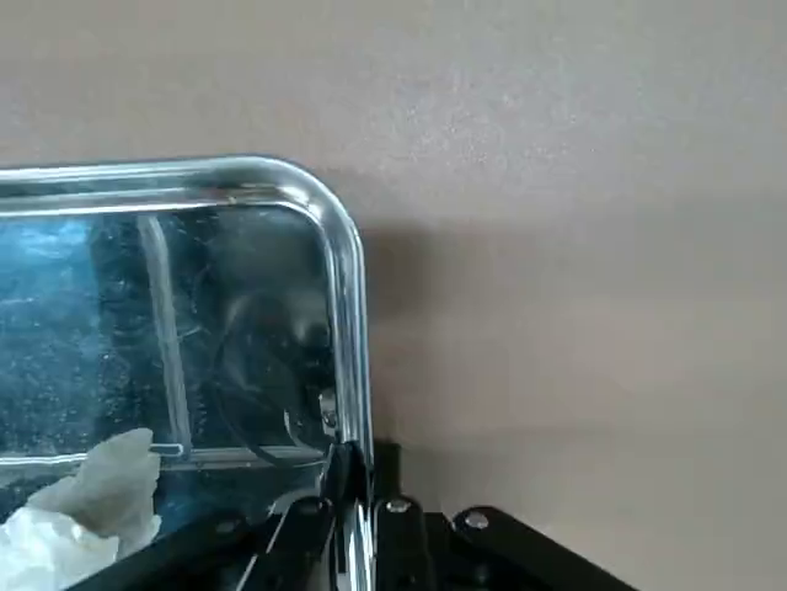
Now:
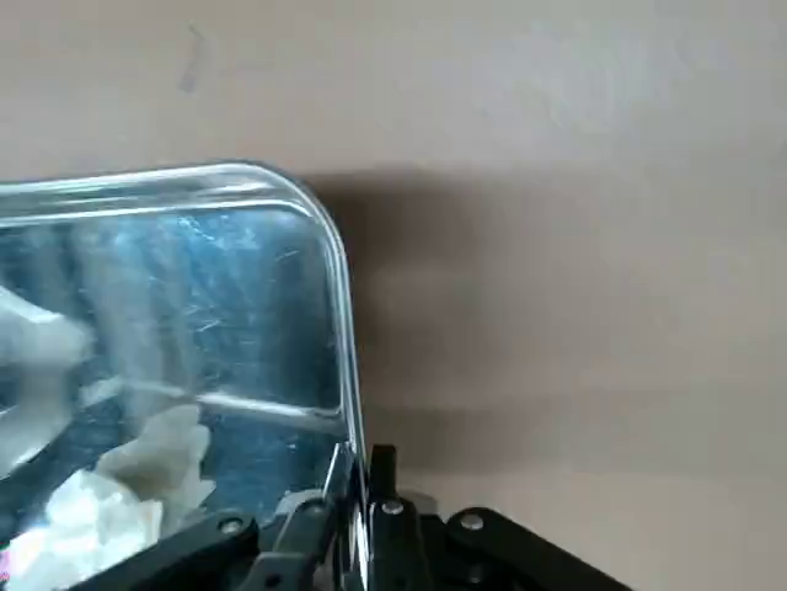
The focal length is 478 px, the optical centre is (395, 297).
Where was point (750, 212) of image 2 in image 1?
[627, 136]
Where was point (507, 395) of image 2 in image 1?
[377, 361]
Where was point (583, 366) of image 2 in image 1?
[463, 321]
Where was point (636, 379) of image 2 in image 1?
[522, 335]
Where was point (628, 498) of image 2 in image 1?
[524, 481]
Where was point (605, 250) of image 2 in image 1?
[478, 180]
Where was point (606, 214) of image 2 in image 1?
[477, 138]
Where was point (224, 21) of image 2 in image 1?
out of view
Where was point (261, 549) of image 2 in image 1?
on the gripper
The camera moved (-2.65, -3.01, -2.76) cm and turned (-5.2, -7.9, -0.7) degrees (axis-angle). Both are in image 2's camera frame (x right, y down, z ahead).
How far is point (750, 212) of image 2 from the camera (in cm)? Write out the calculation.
Match in image 1: (627, 136)
Lens distortion: small
Corrected for the turn = (627, 136) rotated by (5.2, 7.9, 0.7) degrees = (729, 73)
Disparity in y = 73 − 212 = -139 px
Pixels from centre = 73 − 297 = -224 px
Depth = (focal length × move down − pixels from centre × move ahead) / disparity = (478 × (-3.01) − (-224) × (-2.76)) / (-139) = (-1438.78 − 618.24) / (-139) = -2057.02 / (-139) = 14.8 cm
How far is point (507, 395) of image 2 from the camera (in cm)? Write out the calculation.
Match in image 1: (377, 361)
Lens distortion: small
Corrected for the turn = (377, 361) rotated by (5.2, 7.9, 0.7) degrees = (442, 318)
Disparity in y = 318 − 395 = -77 px
Pixels from centre = 318 − 297 = 21 px
Depth = (focal length × move down − pixels from centre × move ahead) / disparity = (478 × (-3.01) − 21 × (-2.76)) / (-77) = (-1438.78 − (-57.96)) / (-77) = -1380.82 / (-77) = 17.9 cm
